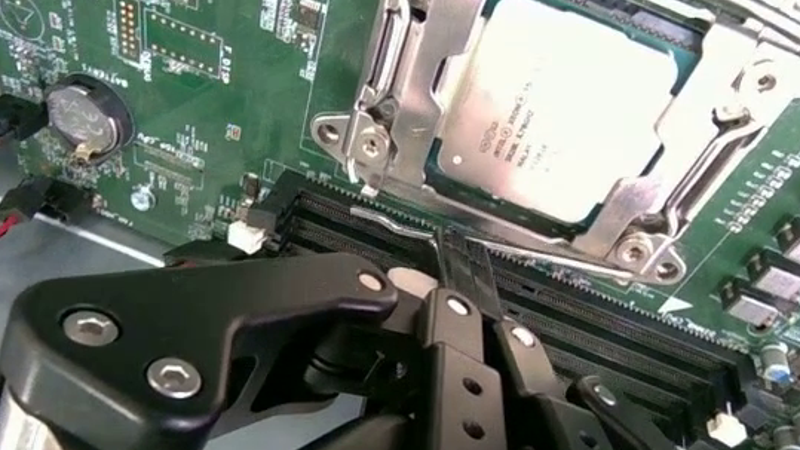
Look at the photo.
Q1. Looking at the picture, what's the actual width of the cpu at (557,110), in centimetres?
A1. 4.4

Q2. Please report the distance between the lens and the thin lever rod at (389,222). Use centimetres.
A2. 15.9

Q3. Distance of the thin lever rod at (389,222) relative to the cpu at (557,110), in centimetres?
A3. 5.5

